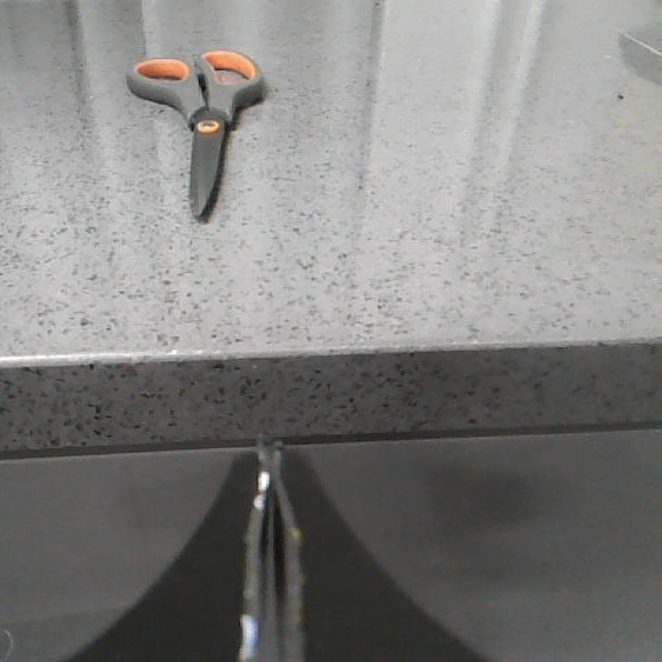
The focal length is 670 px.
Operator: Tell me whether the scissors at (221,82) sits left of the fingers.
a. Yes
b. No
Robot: a
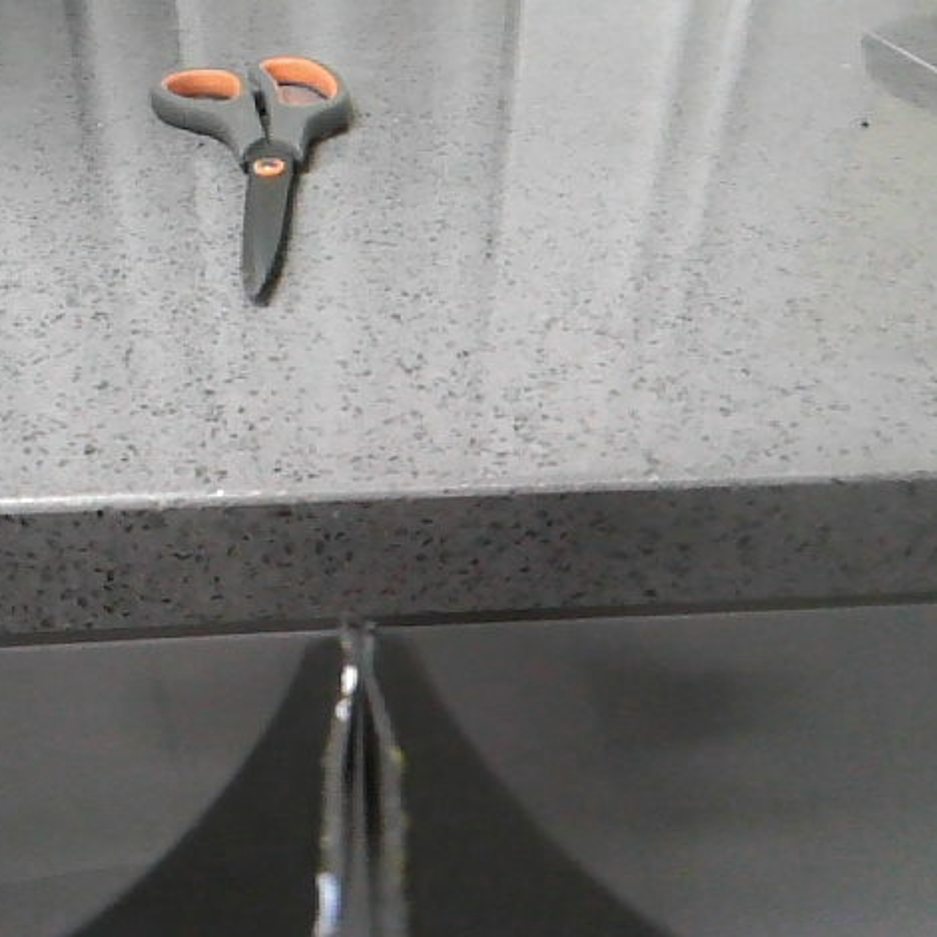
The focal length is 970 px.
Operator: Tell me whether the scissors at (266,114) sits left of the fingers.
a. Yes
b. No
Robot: a
